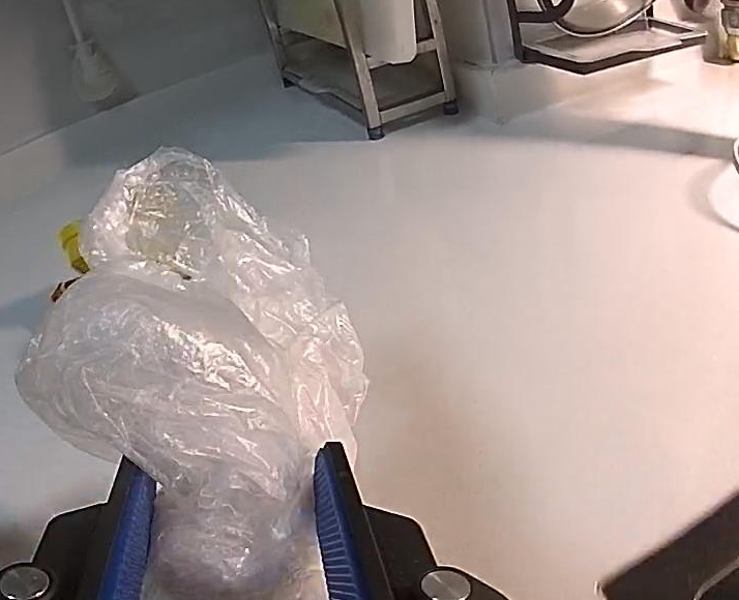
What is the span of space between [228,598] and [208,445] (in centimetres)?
2.8

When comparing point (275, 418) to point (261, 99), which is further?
point (261, 99)

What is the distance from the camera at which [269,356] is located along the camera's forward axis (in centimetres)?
12.6

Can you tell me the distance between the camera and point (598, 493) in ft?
0.693

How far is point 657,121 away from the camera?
0.440m

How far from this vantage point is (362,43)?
437 millimetres

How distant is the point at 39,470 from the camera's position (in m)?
0.258

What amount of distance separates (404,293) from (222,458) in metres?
0.223

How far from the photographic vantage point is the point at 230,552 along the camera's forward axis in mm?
106

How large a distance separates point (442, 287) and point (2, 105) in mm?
499

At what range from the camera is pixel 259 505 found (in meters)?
0.110

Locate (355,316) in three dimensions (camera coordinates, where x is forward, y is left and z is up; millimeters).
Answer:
(317, 7, -8)

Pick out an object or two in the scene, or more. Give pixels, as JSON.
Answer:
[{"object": "crumpled clear plastic bag", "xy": [188, 328]}]

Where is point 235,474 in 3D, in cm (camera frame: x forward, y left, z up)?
(10.8, 2.3, -3.1)

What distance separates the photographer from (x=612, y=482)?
213 mm

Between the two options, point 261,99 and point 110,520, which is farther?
point 261,99

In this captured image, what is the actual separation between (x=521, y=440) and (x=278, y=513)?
14.8 centimetres

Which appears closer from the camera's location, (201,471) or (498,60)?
(201,471)
